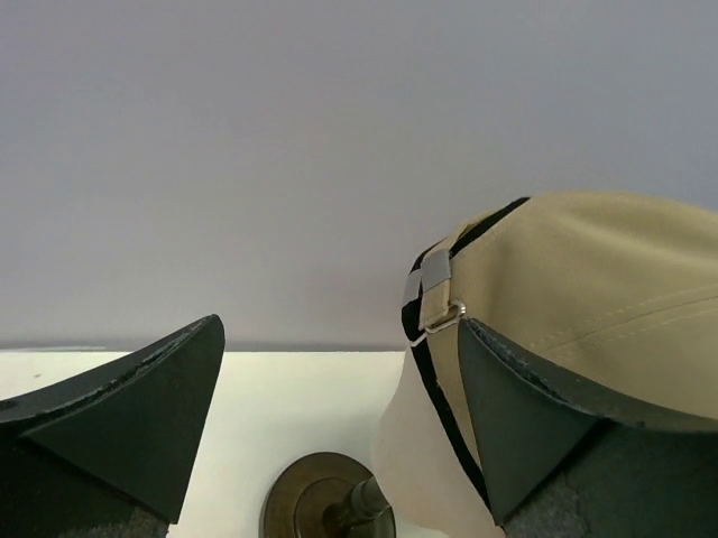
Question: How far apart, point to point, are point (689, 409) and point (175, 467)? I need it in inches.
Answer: 6.2 inches

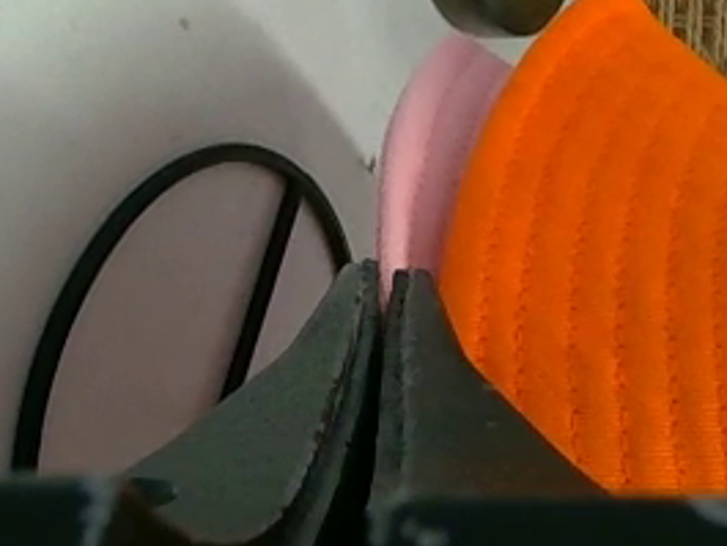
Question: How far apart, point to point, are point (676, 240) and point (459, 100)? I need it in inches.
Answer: 1.7 inches

